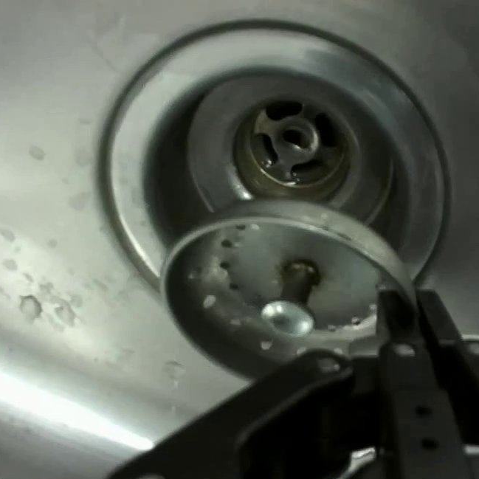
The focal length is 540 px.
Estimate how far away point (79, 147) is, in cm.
17.5
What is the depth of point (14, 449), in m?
0.20
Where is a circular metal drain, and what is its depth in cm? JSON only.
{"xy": [263, 65], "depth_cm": 15.6}
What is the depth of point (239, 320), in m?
0.19
